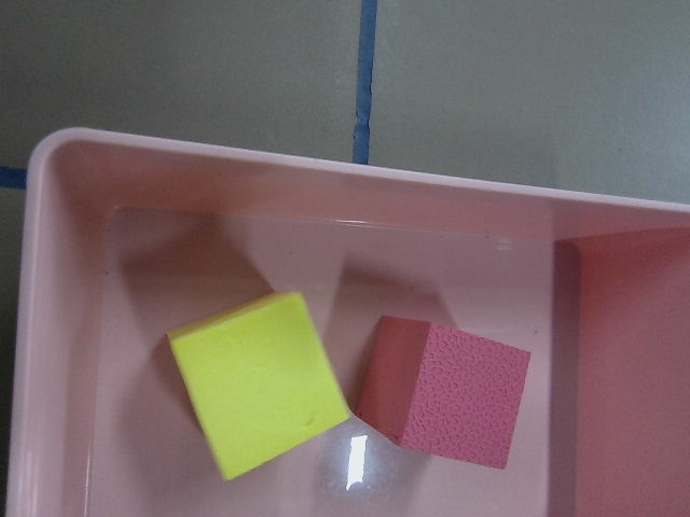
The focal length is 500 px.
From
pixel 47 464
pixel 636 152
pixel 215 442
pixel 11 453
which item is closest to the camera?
pixel 11 453

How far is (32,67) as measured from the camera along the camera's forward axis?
0.818ft

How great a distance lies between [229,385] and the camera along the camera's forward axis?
8.44 inches

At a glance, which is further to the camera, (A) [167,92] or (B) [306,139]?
(B) [306,139]

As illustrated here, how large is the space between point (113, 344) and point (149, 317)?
0.070ft

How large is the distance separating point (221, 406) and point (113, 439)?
81 mm

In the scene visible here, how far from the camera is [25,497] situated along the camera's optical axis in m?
0.165

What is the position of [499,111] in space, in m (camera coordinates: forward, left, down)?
(0.336, -0.103, -0.100)

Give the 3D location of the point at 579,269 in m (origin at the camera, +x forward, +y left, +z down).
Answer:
(0.349, -0.163, 0.006)

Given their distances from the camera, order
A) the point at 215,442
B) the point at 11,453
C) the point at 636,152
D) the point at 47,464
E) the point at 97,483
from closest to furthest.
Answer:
the point at 11,453 < the point at 47,464 < the point at 215,442 < the point at 97,483 < the point at 636,152

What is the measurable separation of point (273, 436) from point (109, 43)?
0.215m

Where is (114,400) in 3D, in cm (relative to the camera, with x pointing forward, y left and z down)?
(25.4, 11.7, 7.0)

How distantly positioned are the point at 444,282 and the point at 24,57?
0.259 metres

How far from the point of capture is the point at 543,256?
13.41 inches

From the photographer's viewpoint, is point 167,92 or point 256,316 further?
point 167,92

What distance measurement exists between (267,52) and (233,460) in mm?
218

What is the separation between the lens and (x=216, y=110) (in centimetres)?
27.7

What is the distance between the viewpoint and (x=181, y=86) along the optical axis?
27.2cm

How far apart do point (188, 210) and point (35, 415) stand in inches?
5.06

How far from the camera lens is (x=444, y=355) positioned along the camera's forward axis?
24.4cm

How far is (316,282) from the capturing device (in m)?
0.289

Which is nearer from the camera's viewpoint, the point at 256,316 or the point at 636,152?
the point at 256,316

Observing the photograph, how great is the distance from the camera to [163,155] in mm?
178
